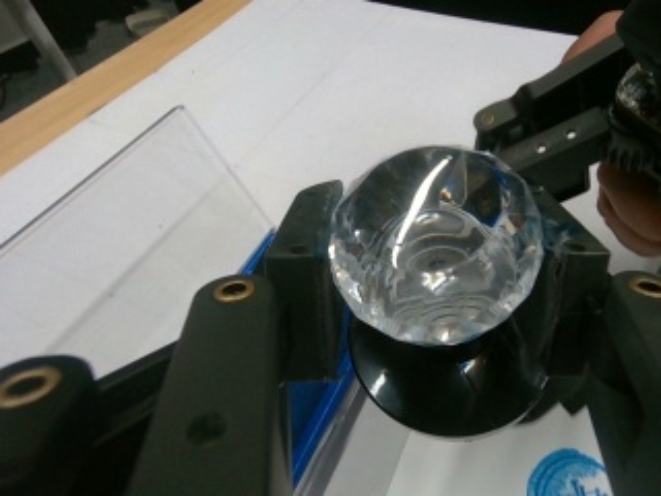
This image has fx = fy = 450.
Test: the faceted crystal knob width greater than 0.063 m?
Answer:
no
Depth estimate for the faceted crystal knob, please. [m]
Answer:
0.093
